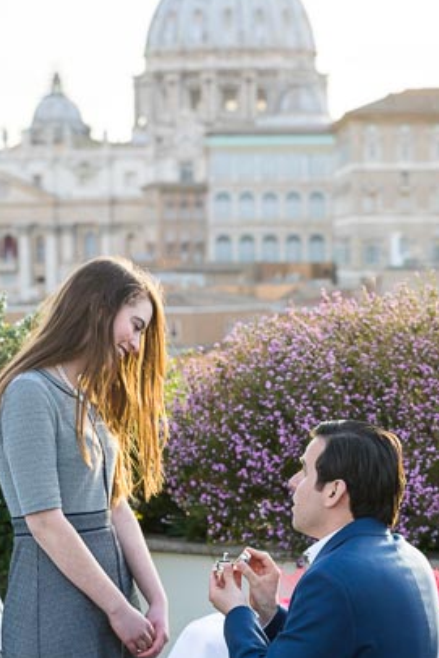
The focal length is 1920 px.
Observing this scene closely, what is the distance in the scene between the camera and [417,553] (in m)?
3.78

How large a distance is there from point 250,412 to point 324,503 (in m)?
3.19

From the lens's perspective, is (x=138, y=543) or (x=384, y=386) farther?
(x=384, y=386)

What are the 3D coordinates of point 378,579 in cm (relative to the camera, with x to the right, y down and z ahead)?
(30, 47, 357)

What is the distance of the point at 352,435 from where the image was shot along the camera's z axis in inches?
146

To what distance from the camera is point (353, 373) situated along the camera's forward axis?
6.95 m

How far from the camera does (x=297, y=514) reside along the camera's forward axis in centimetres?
374

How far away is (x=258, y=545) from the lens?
6.71 metres

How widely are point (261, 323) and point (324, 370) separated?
2.14 feet

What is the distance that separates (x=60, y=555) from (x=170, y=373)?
3.89 metres

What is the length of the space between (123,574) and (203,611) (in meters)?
2.71

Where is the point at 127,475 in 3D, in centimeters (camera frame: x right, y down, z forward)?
(-20, 32, 416)

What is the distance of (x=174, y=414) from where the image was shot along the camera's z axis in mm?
7192

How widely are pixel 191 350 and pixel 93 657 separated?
14.5 ft

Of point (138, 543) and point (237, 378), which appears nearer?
point (138, 543)

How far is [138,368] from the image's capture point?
13.4 ft

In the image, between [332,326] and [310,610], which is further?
[332,326]

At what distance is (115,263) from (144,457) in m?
0.46

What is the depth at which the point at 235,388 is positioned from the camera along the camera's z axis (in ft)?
23.1

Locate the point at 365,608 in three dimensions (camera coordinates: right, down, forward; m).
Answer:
(0.27, 0.52, 3.55)

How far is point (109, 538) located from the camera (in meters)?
4.02
